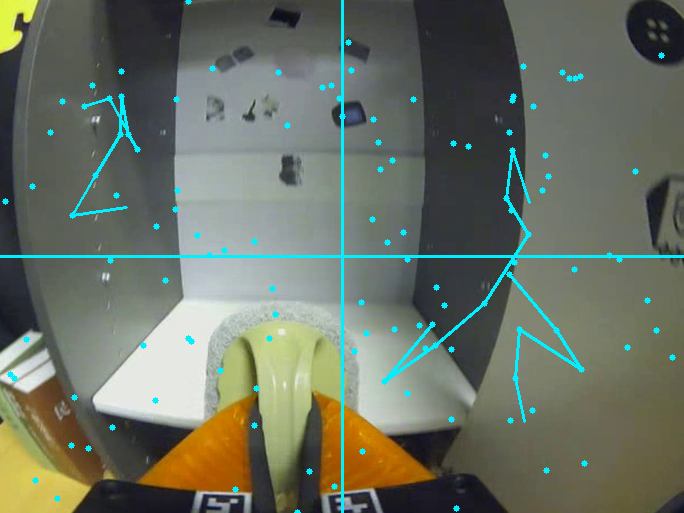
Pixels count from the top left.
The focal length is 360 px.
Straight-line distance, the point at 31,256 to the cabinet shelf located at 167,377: 7.6 in.
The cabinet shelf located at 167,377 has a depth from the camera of 12.4 in.
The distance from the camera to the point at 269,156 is 18.8 in.
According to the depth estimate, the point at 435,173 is 17.7 in from the camera.
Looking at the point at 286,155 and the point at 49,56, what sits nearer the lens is the point at 49,56.
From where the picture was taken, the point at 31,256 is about 7.5 in away.
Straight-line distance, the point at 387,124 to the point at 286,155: 5.9 in.
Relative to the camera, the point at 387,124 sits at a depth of 18.7 in.
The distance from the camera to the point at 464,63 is 12.3 in.
